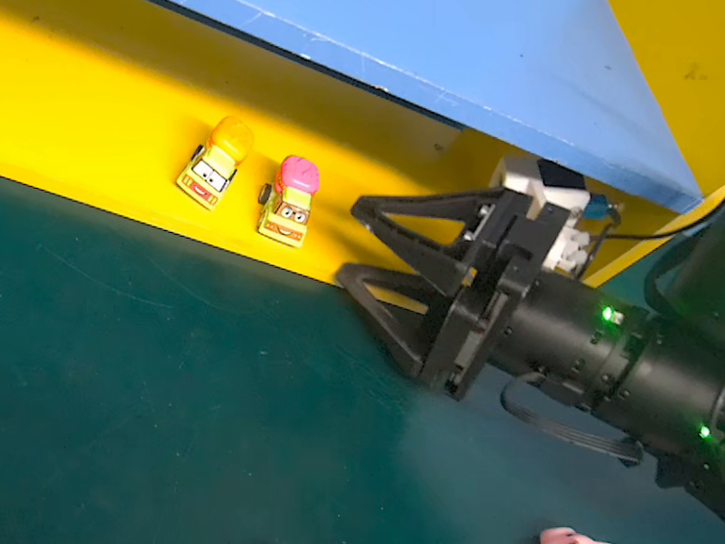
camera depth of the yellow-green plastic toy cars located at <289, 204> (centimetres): 39.8
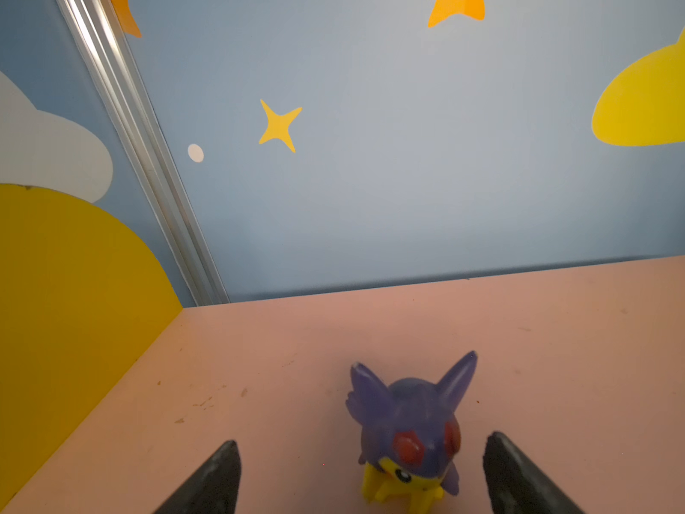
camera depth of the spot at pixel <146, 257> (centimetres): 26.1
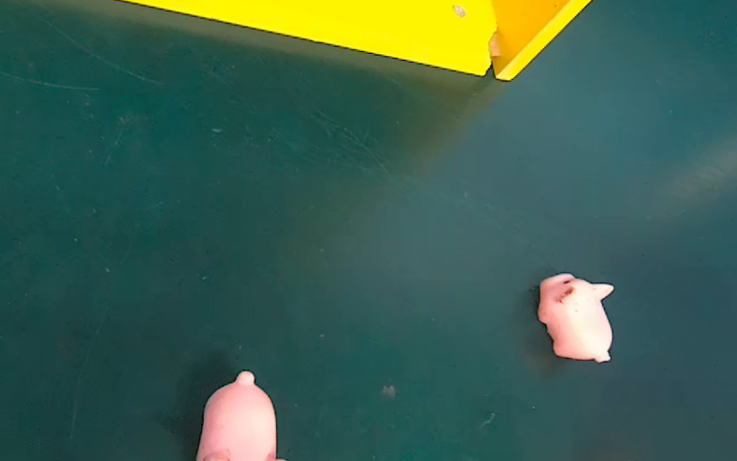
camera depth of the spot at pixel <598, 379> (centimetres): 35.0
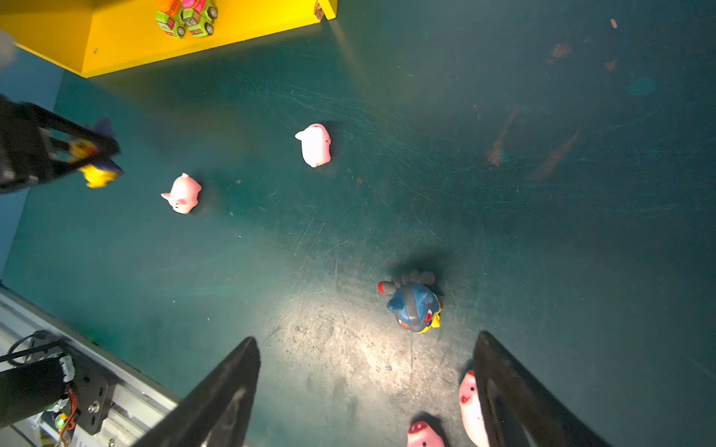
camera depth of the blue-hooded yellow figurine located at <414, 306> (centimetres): 18.5
